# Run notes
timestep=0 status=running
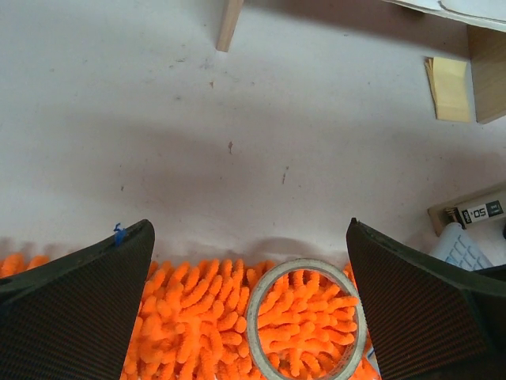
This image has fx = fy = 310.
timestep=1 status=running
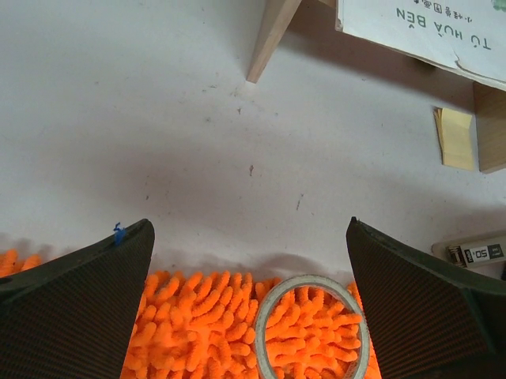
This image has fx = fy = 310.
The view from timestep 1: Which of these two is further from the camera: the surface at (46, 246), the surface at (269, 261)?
surface at (269, 261)
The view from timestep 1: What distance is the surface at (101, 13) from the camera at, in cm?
29.4
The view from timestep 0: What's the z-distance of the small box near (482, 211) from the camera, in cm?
29.4
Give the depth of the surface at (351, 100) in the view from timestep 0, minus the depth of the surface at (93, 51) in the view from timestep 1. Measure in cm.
4.8
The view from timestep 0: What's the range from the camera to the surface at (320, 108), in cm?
31.5
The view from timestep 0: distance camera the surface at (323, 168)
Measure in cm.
30.0
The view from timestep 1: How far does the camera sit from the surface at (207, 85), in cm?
30.7
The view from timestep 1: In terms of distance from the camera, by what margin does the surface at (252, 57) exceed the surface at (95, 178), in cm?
8.3
